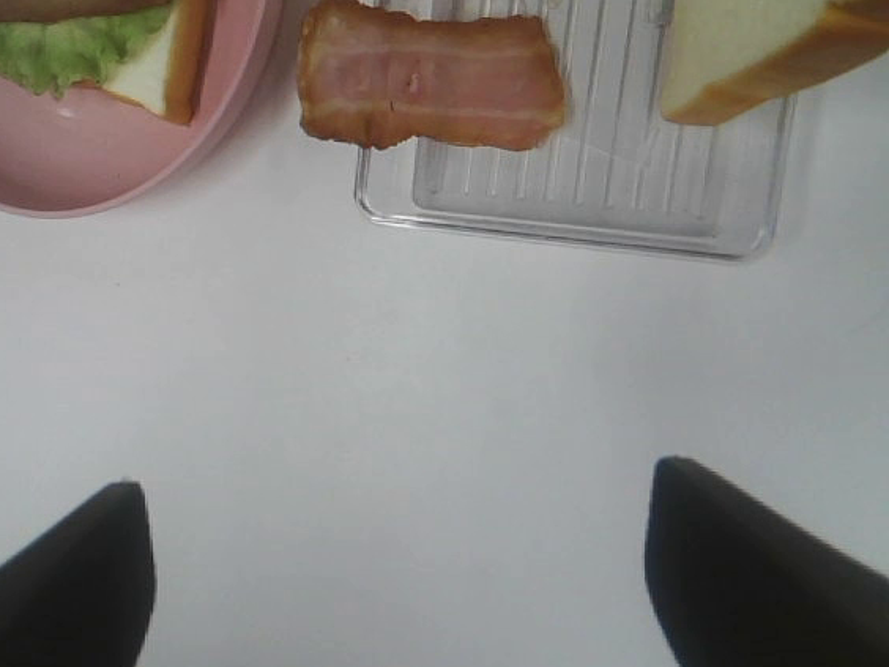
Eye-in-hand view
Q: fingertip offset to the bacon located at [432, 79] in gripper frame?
0.021 meters to the right, 0.052 meters up and 0.191 meters forward.

